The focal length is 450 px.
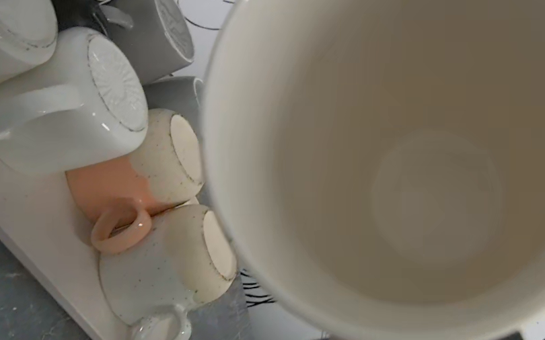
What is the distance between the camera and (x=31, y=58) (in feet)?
0.98

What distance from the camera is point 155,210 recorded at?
0.43 metres

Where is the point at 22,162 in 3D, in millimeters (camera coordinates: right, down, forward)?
(-180, -5, 362)

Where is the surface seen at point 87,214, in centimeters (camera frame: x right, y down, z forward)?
(-15.8, 3.7, 42.5)

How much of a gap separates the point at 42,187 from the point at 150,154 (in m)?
0.08

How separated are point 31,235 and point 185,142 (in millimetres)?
141

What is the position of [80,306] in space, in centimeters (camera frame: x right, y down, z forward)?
(-14.8, 10.1, 38.2)

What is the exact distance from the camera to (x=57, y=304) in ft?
1.19

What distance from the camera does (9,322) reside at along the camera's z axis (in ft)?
1.05

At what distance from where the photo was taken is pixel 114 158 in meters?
0.41

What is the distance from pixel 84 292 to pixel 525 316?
389 millimetres

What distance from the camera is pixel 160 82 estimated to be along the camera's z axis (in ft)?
1.62

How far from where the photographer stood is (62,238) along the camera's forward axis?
39.1 centimetres

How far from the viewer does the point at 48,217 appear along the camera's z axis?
38.3 cm

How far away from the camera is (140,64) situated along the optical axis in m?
0.45

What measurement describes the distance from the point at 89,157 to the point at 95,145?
0.062ft
